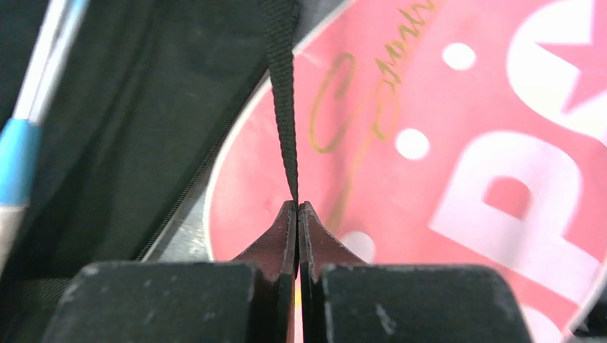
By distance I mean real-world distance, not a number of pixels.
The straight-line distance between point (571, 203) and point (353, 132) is 5.0 inches.
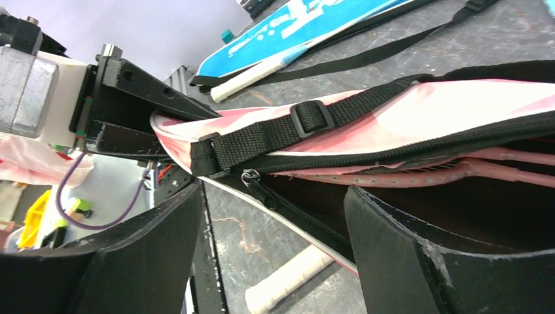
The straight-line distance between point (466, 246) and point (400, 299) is 1.0 inches.
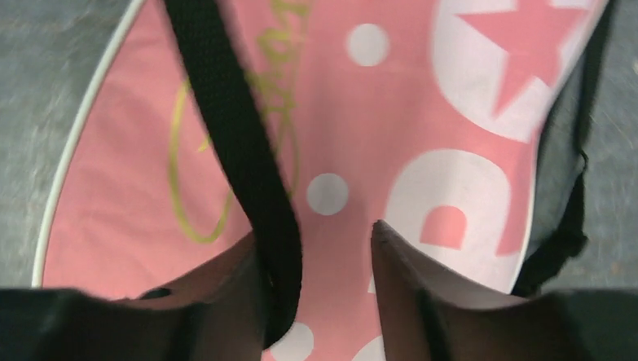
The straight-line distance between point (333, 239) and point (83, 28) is 5.4 inches.
